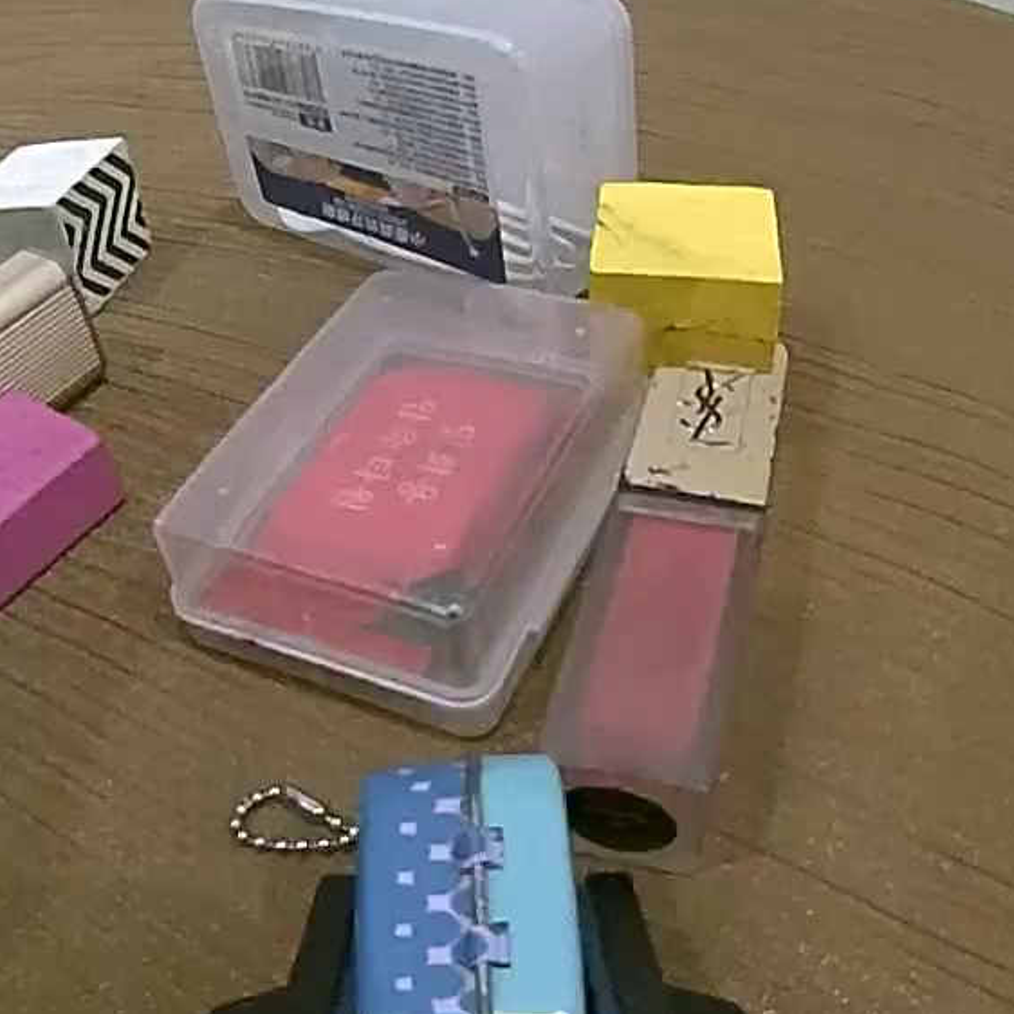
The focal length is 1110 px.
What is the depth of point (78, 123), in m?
0.32
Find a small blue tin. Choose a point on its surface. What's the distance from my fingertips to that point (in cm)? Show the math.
Where the fingertips would meet: pixel (465, 873), depth: about 12.9 cm
Small blue tin: pixel (464, 957), depth: about 10.2 cm
Ahead = object depth - fingertip depth = 10.2 - 12.9 = -2.7 cm
Right of the fingertips: about 0.0 cm
Down from the fingertips: about 0.1 cm
Total distance = sqrt(ahead^2 + right^2 + down^2) = sqrt((-2.7)^2 + 0.0^2 + 0.1^2) = 2.7 cm
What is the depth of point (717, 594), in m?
0.16
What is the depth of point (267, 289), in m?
0.24
